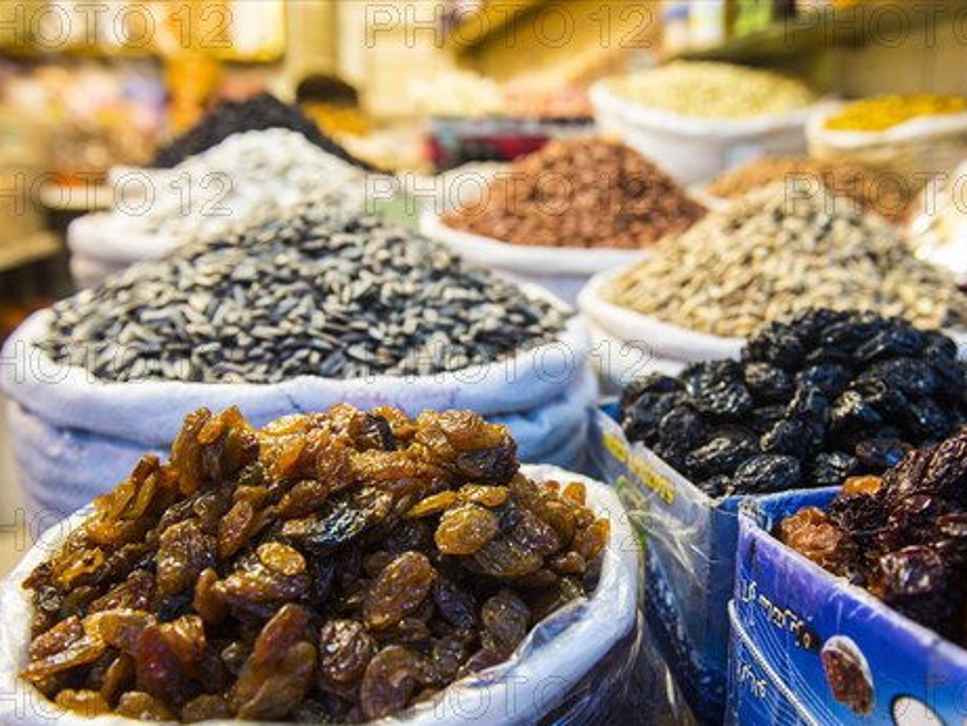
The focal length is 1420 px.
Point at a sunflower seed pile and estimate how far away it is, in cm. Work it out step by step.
Pixel: (298, 307)
Opposite edges: (51, 319), (559, 311)
Size in pixels = √((559 − 51)² + (319 − 311)²) = 508 px
True size ≈ 27.4 cm
Depth = focal length × true size / size in pixels = 1420 × 27.4 / 508 = 76.6 cm
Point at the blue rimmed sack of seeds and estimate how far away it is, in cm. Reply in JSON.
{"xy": [284, 349], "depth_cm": 73.1}
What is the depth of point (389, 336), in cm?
74.8
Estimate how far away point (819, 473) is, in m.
0.622
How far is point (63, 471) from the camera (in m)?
0.721
